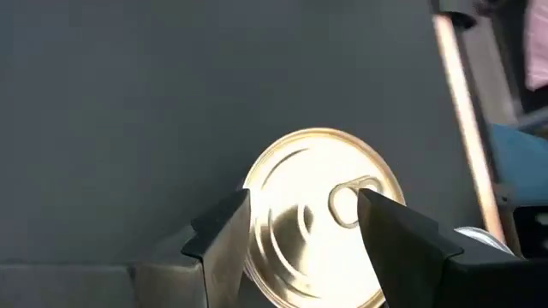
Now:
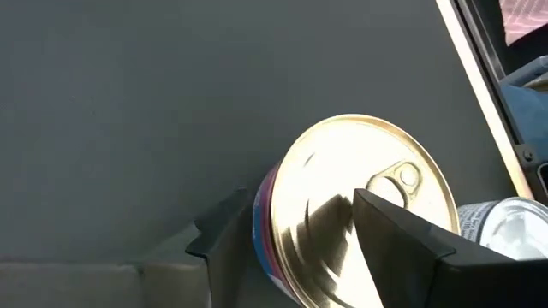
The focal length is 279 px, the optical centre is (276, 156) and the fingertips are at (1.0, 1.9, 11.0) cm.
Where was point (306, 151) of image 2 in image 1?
[277, 157]
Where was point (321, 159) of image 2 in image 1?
[293, 166]
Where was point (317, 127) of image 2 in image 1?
[293, 135]
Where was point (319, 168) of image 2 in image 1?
[291, 174]
